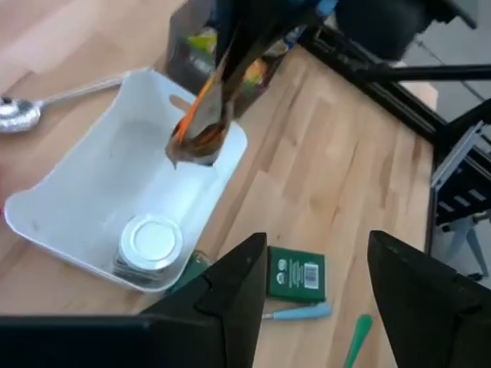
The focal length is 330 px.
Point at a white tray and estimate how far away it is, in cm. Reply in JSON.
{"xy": [115, 180], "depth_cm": 35.6}
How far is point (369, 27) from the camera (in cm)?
16.8
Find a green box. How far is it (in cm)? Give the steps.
Pixel: (297, 266)
Edges: (295, 300), (298, 250)
Size in the image = sqrt((298 - 295)**2 + (300 - 250)**2) = 50 px
Physical size ~ 5.8 cm
Depth = focal length * physical size / size in the image = 330 * 5.8 / 50 = 38.3 cm
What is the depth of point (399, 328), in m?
0.084
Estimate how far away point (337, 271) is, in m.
0.459
